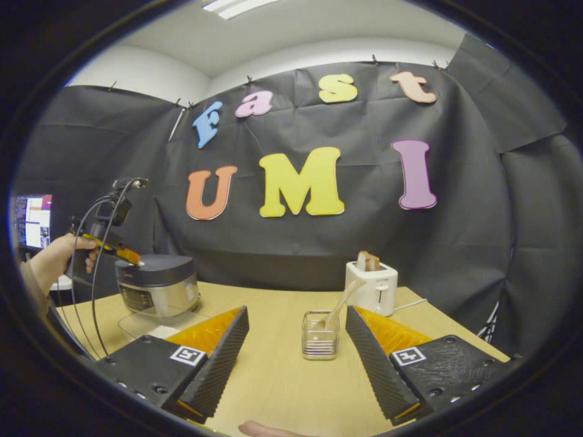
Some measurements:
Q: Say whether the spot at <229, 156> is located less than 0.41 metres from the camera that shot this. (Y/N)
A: N
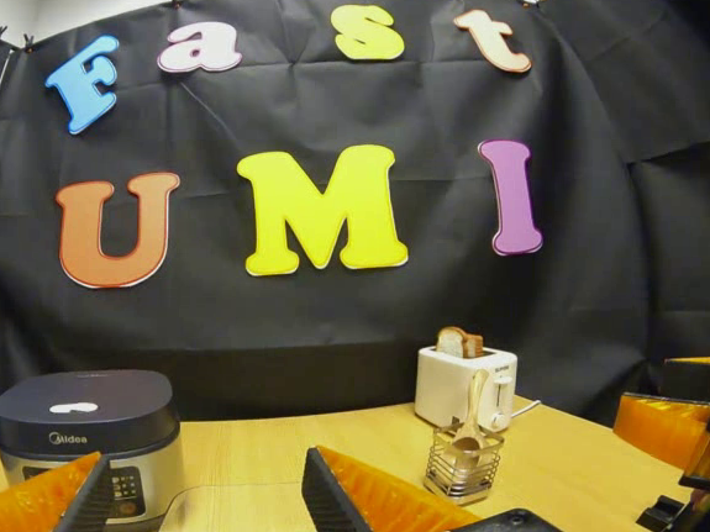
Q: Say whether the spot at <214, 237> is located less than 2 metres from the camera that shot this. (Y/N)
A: Y
